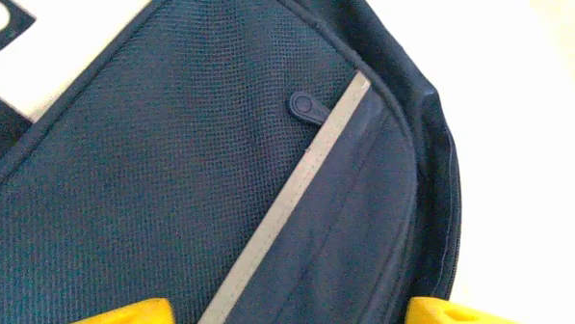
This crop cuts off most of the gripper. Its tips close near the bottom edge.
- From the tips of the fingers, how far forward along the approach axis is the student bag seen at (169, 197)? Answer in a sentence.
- The forward offset of the student bag seen at (169, 197) from the gripper's fingertips along the tool axis is 7.9 centimetres.
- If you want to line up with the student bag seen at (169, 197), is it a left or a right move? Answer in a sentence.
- Relative to my fingers, the student bag seen at (169, 197) is on my left.
